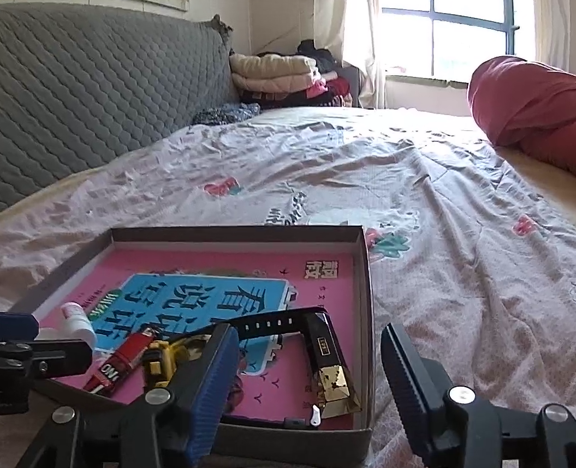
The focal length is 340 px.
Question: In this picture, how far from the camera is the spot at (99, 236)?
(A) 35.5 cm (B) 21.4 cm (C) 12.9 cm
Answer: (A) 35.5 cm

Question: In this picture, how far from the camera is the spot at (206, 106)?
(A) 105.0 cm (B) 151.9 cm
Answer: (B) 151.9 cm

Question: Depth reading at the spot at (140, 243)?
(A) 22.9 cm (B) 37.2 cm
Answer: (B) 37.2 cm

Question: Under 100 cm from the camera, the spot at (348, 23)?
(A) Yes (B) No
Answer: (B) No

